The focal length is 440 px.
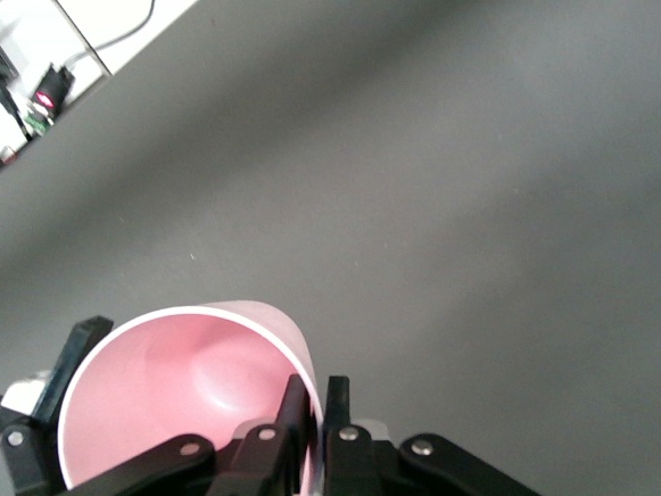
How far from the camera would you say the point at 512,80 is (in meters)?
0.493

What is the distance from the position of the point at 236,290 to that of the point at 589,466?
1.636ft

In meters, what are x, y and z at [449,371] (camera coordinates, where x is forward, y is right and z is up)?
(0.545, 0.149, -0.154)

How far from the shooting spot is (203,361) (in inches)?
8.43

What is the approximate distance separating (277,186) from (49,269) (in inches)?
13.15

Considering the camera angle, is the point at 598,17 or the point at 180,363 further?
the point at 598,17

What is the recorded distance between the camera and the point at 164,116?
548mm

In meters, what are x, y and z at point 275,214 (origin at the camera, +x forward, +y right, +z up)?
(0.547, -0.067, 0.041)

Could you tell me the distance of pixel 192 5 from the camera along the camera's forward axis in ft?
1.732

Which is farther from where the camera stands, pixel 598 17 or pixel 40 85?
pixel 40 85

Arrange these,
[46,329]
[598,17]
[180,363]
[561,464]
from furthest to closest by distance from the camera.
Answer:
1. [46,329]
2. [561,464]
3. [598,17]
4. [180,363]

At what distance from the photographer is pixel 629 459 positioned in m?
0.531

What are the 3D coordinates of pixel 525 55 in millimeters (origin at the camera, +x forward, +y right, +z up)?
(488, 218, 216)

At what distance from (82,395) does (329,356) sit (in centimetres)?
42.5

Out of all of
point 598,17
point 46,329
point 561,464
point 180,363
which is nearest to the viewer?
point 180,363

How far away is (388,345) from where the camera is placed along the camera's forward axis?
1.806ft

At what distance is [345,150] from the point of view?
20.73 inches

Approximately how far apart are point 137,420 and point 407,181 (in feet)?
1.350

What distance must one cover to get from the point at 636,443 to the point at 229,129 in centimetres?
63.2

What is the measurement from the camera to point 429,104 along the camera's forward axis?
508mm

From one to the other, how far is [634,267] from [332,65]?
42.4 cm

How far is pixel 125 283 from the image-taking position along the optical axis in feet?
1.915

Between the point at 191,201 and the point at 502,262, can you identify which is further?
the point at 191,201
